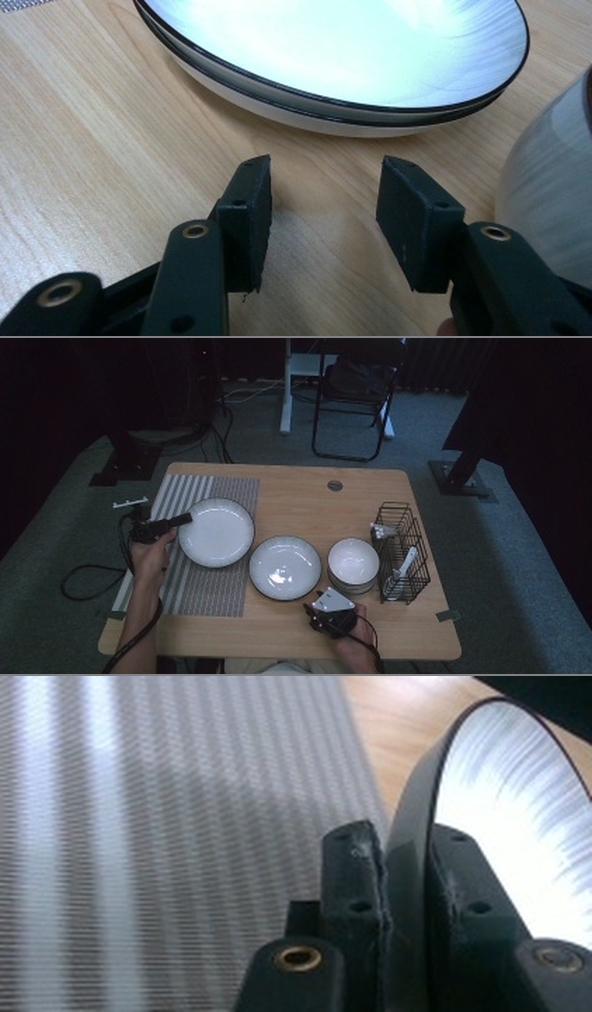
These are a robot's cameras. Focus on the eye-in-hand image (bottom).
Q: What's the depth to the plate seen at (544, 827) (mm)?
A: The plate seen at (544, 827) sits about 194mm away.
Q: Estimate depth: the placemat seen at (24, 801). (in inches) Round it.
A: Close to 7in.
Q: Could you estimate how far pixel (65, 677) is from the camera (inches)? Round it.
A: 9in, roughly.
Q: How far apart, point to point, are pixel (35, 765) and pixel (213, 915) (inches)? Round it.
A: Just about 3in.
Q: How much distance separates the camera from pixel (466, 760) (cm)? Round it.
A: Pixel (466, 760) sits about 17cm away.
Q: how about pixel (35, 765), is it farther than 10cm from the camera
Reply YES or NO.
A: YES
